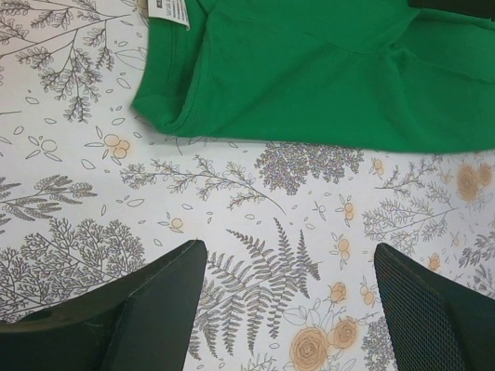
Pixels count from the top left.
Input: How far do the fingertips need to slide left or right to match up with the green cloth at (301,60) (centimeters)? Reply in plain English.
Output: 0.9 cm to the right to line up with the green cloth.
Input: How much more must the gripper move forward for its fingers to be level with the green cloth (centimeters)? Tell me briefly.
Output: 21.2 cm ahead.
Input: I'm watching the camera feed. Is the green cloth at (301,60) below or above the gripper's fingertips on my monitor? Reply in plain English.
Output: The green cloth at (301,60) appears above the gripper's fingertips in the picture.
